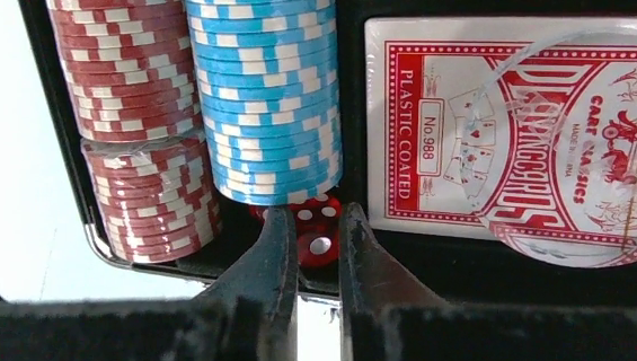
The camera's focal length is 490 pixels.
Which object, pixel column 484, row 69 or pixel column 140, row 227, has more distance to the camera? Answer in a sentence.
Pixel column 140, row 227 is further away.
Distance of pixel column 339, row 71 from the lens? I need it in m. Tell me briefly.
0.135 m or so.
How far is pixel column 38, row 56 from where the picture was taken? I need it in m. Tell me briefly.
Roughly 0.149 m from the viewpoint.
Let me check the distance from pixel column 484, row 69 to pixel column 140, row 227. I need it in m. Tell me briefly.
0.111 m
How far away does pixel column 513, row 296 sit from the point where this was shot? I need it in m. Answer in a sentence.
It's roughly 0.138 m from the lens.
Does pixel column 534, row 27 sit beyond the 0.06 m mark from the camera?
Yes
